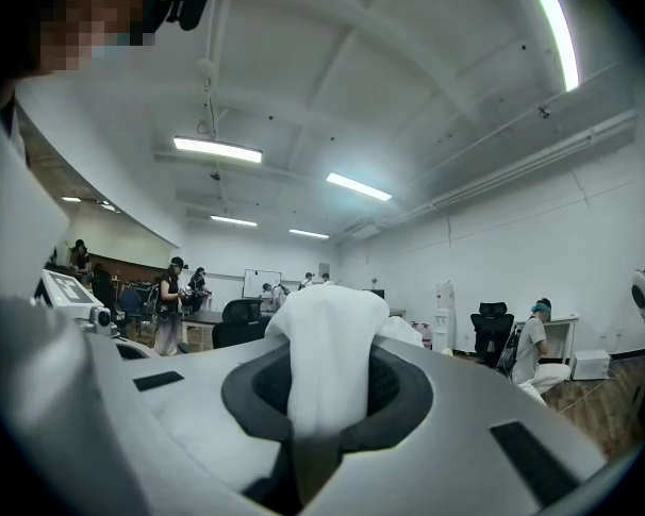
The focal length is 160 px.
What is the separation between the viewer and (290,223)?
5.513 m

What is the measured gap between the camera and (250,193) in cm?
391.8

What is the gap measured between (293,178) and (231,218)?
83.96 inches

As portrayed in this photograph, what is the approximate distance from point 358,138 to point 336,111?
65.7 centimetres

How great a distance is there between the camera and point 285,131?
2304mm

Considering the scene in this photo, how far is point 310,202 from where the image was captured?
4345 millimetres

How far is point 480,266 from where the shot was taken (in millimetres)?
2069

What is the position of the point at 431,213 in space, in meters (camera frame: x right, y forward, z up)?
(2.425, 3.074, 0.991)

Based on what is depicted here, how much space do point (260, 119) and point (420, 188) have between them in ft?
11.320

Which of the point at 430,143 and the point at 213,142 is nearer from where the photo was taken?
the point at 213,142

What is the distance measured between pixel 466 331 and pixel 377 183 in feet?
12.022

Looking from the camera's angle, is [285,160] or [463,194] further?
[285,160]

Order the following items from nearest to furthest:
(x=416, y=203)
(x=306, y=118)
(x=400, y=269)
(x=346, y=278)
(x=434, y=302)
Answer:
(x=306, y=118) < (x=434, y=302) < (x=416, y=203) < (x=400, y=269) < (x=346, y=278)

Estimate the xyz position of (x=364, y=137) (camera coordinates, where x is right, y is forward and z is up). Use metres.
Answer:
(0.720, 2.367, 2.116)

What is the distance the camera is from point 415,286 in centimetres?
332.4

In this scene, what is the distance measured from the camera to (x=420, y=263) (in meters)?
3.255

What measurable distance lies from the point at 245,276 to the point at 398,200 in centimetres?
516.9

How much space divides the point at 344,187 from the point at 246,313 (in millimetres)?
3444

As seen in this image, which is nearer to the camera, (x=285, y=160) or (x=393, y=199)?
(x=285, y=160)

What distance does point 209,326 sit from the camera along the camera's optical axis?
1.840m

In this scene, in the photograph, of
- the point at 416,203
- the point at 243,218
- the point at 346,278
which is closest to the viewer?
the point at 416,203

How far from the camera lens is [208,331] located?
8.491ft

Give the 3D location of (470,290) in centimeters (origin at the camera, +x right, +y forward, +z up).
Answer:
(260.9, 218.4, -60.7)
